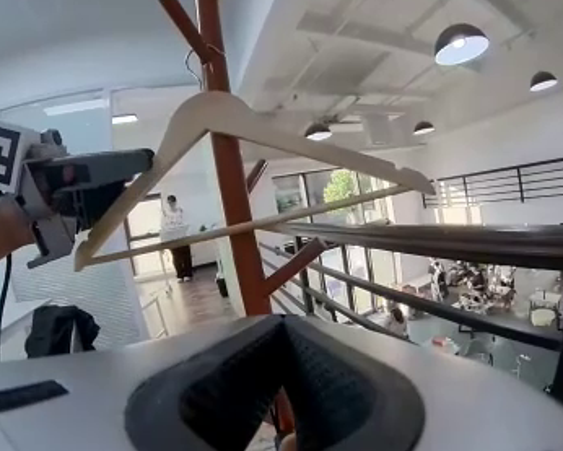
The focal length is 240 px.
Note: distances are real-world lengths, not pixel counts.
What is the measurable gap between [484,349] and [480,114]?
14.084 ft

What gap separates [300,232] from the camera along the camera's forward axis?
1.559 m

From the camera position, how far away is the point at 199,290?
3757 mm

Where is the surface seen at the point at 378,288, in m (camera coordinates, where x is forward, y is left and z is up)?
(0.958, -0.392, -0.264)

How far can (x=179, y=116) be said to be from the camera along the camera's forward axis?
235 millimetres

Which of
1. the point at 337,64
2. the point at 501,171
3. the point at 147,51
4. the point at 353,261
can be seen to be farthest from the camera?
the point at 353,261

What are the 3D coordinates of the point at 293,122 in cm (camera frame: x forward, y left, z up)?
(467.7, -24.7, 207.2)

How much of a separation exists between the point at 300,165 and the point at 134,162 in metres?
5.278

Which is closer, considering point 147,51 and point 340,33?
point 147,51

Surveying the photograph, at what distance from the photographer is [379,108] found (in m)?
4.683

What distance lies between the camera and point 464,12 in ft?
7.518

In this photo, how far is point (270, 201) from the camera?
5354 mm

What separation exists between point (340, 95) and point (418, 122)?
7.078 ft

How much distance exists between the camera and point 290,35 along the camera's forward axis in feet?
3.973

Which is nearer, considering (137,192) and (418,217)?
(137,192)

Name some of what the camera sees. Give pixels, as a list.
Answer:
- hanger (235, 114)

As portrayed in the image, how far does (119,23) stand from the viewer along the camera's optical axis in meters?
1.578

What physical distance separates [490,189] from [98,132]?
258.92 inches
